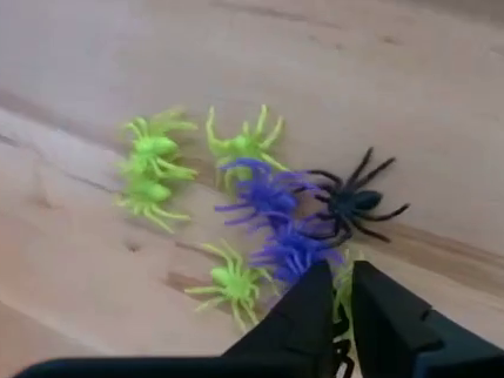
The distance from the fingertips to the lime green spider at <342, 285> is 12mm.
